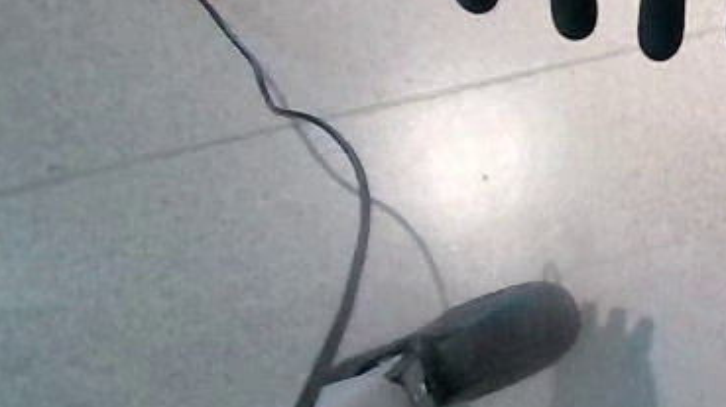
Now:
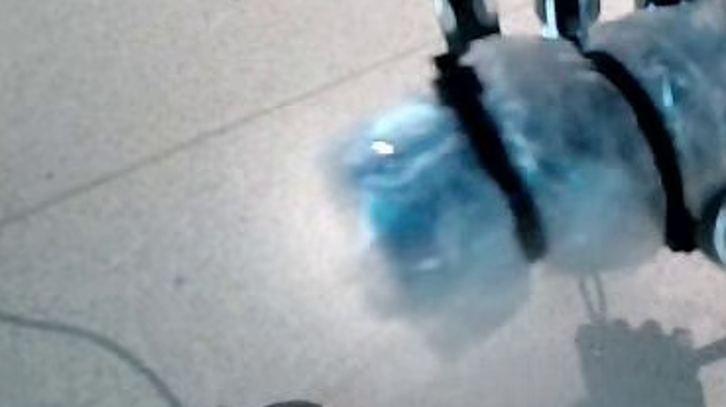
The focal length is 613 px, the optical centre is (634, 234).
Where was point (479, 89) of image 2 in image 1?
moved
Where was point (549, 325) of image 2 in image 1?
out of view
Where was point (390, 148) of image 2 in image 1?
moved
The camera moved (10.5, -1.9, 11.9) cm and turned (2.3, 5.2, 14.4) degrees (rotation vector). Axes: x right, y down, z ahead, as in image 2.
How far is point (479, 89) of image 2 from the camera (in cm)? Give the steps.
Match in image 1: it moved, so can't triangulate
Depth by eye ≈ 12.3 cm
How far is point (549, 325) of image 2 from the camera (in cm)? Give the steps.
Match in image 1: out of view, so can't triangulate
Depth by eye ≈ 40.6 cm
